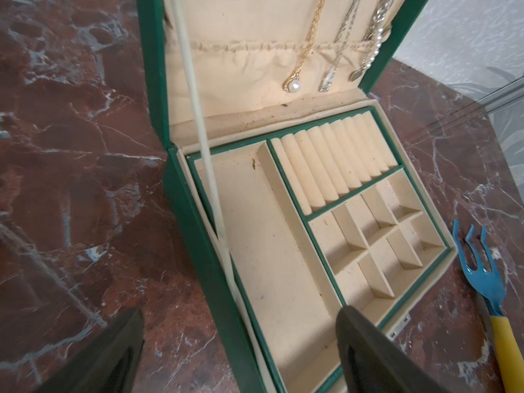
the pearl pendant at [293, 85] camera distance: 187 mm
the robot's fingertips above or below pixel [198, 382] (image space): above
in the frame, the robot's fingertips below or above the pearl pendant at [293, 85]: below
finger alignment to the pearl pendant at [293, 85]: right by 46 mm, then up by 76 mm
